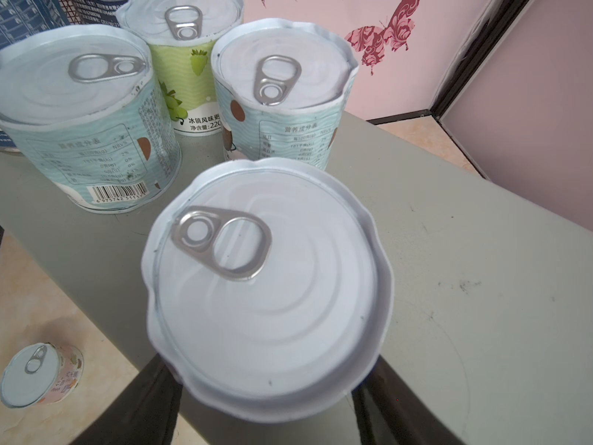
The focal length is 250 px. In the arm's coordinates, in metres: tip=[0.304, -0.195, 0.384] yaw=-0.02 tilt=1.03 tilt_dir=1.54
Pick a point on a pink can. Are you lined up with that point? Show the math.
Pink can: pixel (43, 371)
Where the gripper would land if lowered straight down: (260, 360)
Gap right in the picture: about -0.301 m
Gap up in the picture: about 0.005 m, ignoring height (the point only appears below the landing spot because of the viewpoint)
Picture right, in the arm's axes = (cos(yaw), sin(yaw)) = (cos(-0.02), sin(-0.02)) = (1.000, -0.020)
Picture up, in the arm's axes = (-sin(yaw), cos(yaw)) = (0.020, 1.000)
Move = gap right * picture right + gap up * picture up = -0.301 * (1.000, -0.020) + 0.005 * (0.020, 1.000) = (-0.301, 0.011) m
New position = tip + move = (0.304, -0.195) + (-0.301, 0.011) = (0.003, -0.184) m
Length of the move = sqrt((-0.301)^2 + 0.011^2) = 0.301 m
Lined up (within 0.02 m)? 0.301 >= 0.02, so no
